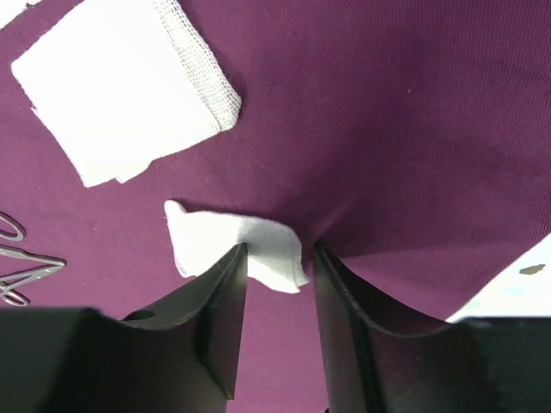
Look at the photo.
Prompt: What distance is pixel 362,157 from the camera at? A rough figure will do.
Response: 11 centimetres or so.

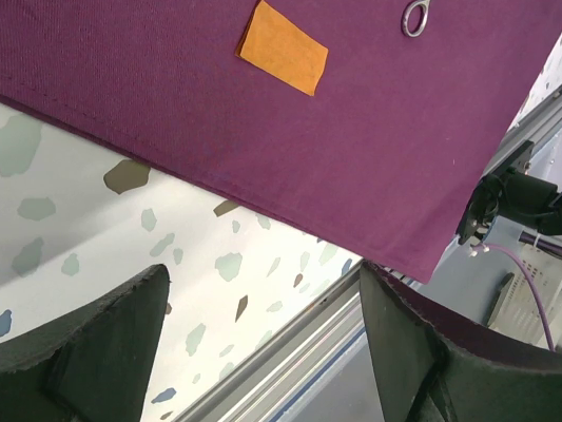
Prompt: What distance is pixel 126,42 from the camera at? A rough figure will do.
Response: 14 centimetres or so.

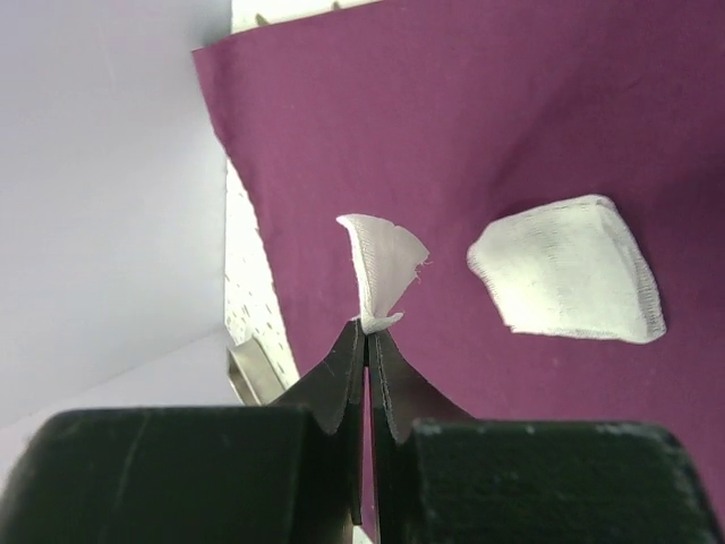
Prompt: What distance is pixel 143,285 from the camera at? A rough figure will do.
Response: 60 centimetres or so.

